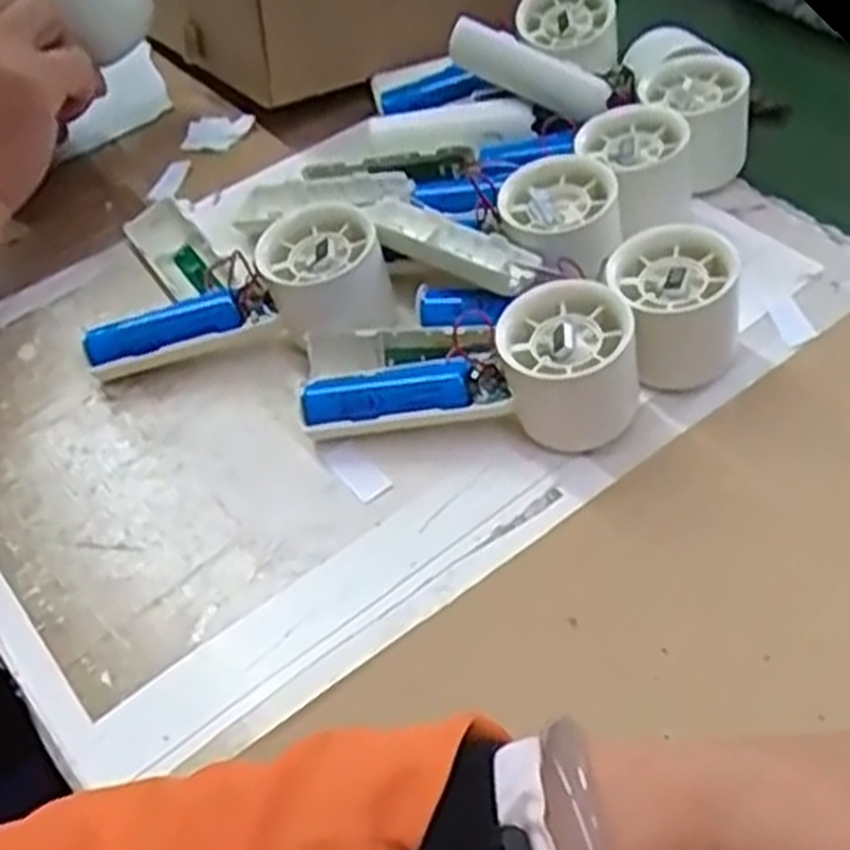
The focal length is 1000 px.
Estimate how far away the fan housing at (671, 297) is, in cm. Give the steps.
Endpoints: (671, 224), (671, 392)
Real span ≈ 7.7 cm
Span in the image = 392 - 224 = 168 px
Depth = focal length × real span / span in the image = 1000 × 7.7 / 168 = 45.8 cm
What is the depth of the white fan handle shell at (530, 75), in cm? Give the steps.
Endpoints: (450, 35), (606, 109)
Real span ≈ 9.5 cm
Span in the image = √((606 - 450)² + (109 - 35)²) = 173 px
Depth = focal length × real span / span in the image = 1000 × 9.5 / 173 = 54.9 cm
